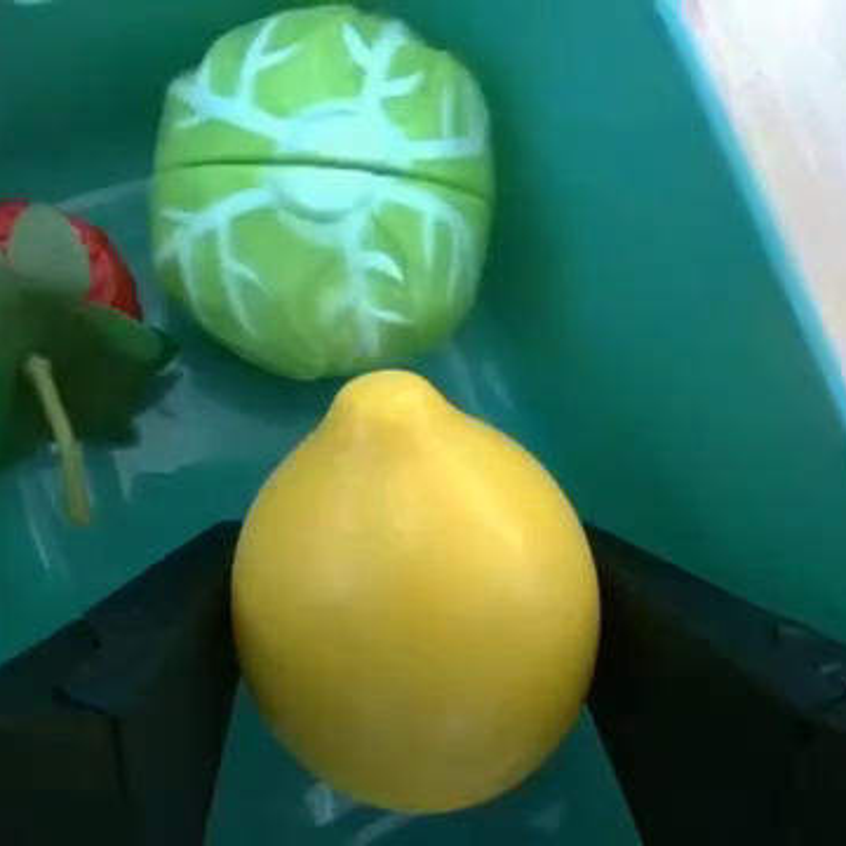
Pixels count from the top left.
What would you say the width of the yellow lemon is? Reply in plain English.
For the yellow lemon, the width is 45 millimetres.
Checking: how far is the yellow lemon at column 417, row 591 from the round green toy vegetable at column 323, row 189? Reply in plain English.
The real-world distance between the yellow lemon and the round green toy vegetable is approximately 49 millimetres.
From this vantage point, how far off is the round green toy vegetable? Reply in plain English.
Seen from the camera, the round green toy vegetable lies at a depth of 93 millimetres.
Camera distance of the yellow lemon? Reply in plain English.
In this image, the depth of the yellow lemon is roughly 81 millimetres.
